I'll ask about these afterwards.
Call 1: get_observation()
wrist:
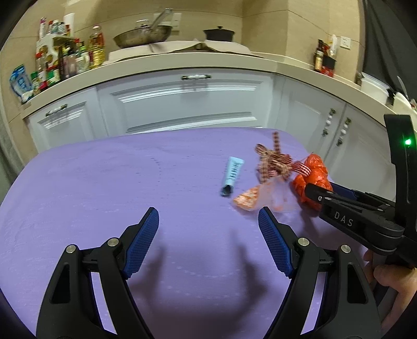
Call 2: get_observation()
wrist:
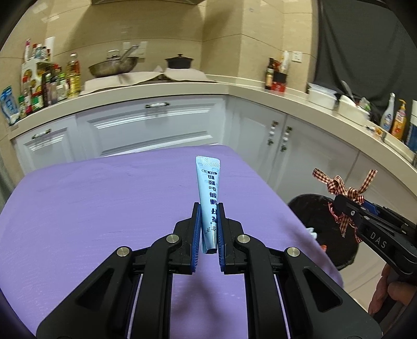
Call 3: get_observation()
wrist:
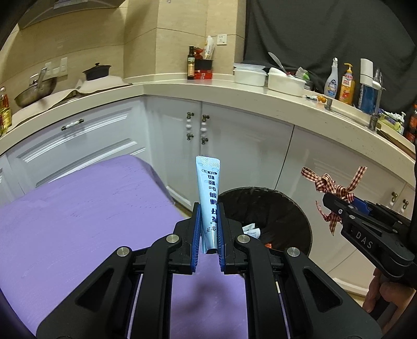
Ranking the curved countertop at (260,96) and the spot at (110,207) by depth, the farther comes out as the curved countertop at (260,96).
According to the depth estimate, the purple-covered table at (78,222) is 216 millimeters from the camera.
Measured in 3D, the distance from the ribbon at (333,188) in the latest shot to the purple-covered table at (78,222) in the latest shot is 416 millimeters.
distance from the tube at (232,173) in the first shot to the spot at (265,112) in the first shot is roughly 722 millimeters
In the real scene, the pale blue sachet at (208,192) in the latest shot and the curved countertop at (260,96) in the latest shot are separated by 379 millimeters, point to point.
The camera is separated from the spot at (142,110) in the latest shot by 800 millimeters.
